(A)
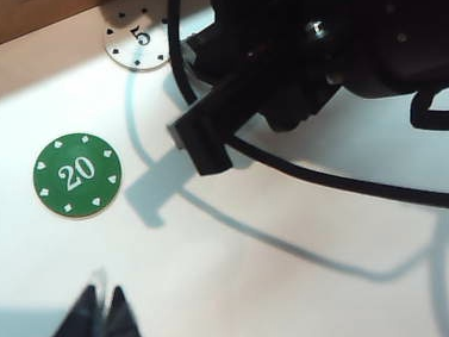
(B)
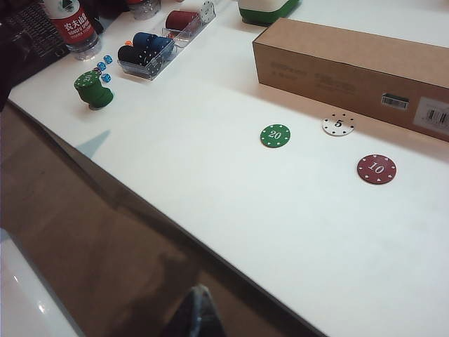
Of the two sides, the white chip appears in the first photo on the left.
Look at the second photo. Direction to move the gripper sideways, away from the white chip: left.
